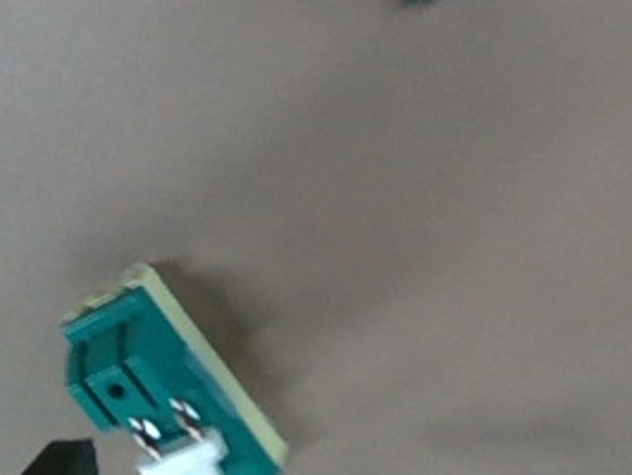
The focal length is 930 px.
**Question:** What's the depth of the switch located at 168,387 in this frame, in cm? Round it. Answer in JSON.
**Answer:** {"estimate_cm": 42}

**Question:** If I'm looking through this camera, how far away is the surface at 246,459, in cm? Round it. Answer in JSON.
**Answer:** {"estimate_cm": 45}

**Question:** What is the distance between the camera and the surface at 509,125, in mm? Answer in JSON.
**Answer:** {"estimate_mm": 387}

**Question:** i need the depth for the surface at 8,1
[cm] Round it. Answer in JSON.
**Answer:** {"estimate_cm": 39}

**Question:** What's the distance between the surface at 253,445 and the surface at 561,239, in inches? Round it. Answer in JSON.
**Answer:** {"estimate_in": 7}

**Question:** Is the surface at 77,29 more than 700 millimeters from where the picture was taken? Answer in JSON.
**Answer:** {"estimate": false}

